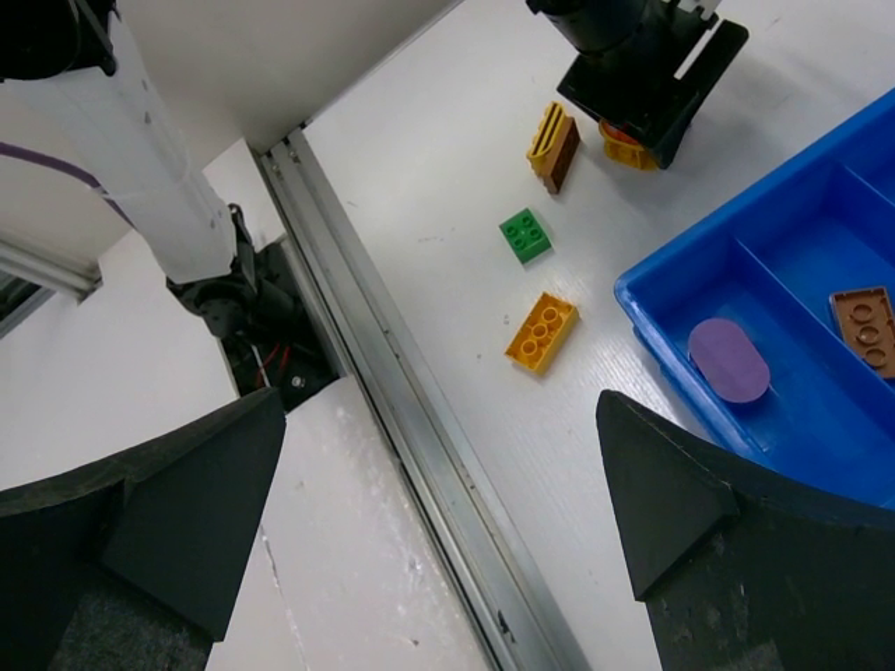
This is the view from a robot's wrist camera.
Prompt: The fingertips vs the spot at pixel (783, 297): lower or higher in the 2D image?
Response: lower

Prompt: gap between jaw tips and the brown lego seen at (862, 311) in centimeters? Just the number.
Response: 36.0

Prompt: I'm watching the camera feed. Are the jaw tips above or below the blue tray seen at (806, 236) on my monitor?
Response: below

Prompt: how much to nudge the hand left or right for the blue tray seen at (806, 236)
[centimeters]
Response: right 26.5

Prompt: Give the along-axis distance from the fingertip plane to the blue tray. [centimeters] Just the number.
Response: 23.8

